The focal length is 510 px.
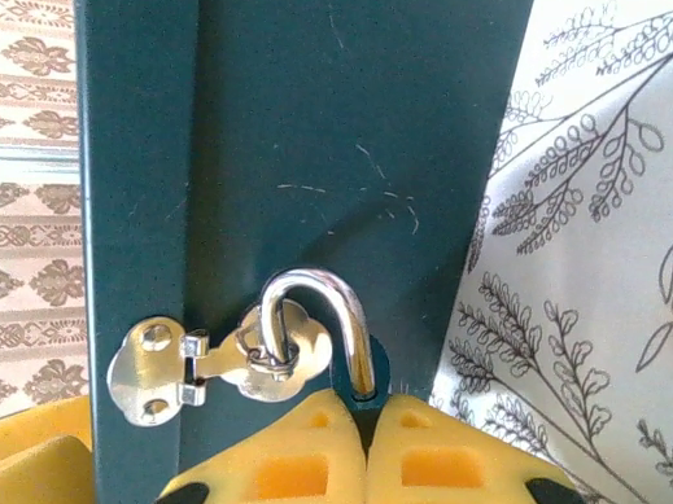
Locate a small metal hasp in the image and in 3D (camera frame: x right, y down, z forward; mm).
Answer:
[162,372], at (-30, 21, 90)

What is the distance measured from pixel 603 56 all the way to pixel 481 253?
0.146ft

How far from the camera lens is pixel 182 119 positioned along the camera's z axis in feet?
0.247

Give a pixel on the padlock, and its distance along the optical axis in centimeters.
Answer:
[358,340], 8.6 centimeters

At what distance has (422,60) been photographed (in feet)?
0.281

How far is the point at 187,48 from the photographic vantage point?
71 mm

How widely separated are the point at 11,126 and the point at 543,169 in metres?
0.797

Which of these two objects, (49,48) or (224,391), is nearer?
(224,391)

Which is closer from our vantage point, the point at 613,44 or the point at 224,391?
the point at 613,44

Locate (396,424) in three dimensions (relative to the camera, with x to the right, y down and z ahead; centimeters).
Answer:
(0.9, 2.7, 8.1)

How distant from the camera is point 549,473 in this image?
0.211 ft

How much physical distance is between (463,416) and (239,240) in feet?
0.216

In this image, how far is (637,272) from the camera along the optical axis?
0.239 feet

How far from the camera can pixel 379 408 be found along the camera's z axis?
3.35 inches

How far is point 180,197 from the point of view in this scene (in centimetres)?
8.0

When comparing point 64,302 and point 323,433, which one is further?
point 64,302

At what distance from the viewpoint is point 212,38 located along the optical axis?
2.85 inches

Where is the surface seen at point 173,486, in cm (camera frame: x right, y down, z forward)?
(-2.1, 3.0, 6.6)

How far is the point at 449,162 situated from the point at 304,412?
0.174 feet
